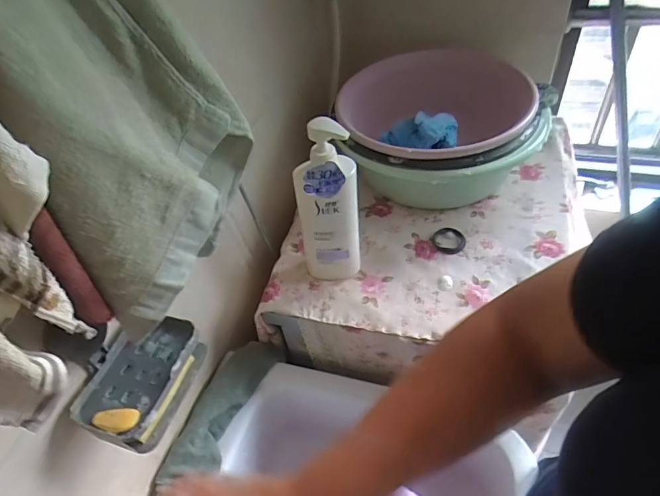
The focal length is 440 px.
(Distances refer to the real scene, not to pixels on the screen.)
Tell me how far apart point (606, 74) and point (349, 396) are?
1372 mm

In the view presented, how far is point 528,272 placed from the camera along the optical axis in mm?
698

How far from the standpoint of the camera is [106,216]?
349 mm

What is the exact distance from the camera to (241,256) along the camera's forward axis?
2.541 feet

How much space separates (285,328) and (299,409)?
0.149m

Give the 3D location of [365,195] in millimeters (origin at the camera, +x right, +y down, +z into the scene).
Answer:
(68, -100, 842)

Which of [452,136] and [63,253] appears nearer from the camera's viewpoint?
[63,253]

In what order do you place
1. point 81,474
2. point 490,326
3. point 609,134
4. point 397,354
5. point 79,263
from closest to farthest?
1. point 490,326
2. point 79,263
3. point 81,474
4. point 397,354
5. point 609,134

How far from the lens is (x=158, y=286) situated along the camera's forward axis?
39.6cm

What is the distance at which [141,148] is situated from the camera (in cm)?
35.4

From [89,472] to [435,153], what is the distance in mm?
623

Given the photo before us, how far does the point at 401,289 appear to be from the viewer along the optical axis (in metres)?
0.693

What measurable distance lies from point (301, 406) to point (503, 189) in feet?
1.759

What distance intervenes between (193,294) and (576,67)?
1.310 metres

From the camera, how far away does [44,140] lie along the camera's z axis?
0.307 meters

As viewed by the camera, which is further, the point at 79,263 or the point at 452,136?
the point at 452,136

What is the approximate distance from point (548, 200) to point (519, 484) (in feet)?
1.543

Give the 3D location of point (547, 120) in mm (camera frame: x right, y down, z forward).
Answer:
(382, -224, 772)

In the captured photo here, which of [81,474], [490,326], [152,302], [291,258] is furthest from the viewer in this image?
[291,258]

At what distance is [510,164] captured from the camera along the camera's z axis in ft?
2.292

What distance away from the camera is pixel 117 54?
1.163 feet

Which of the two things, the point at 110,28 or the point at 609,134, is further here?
the point at 609,134

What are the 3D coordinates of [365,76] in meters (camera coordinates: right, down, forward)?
(0.076, -0.368, 0.944)
